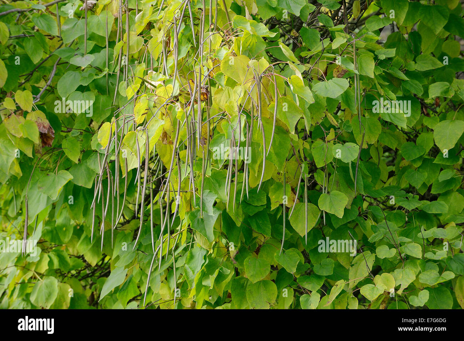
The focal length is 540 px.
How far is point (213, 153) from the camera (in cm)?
178.4
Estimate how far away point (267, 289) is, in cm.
201.1
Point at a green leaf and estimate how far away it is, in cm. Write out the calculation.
Location: (331, 88)
Edge pixels: (312, 90), (349, 84)
Size in pixels = √((349 − 312)² + (90 − 84)²) = 37 px
True size ≈ 12.4 cm
Distance = focal length × true size ÷ size in pixels = 540 × 12.4 ÷ 37 = 181.0 cm
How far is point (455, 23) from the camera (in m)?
2.301
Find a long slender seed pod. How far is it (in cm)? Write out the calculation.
Location: (144, 186)
Edge pixels: (133, 250), (147, 130)
Size in pixels = √((147 − 133)² + (250 − 130)²) = 121 px
True size ≈ 37.3 cm
Distance = focal length × true size ÷ size in pixels = 540 × 37.3 ÷ 121 = 166.5 cm
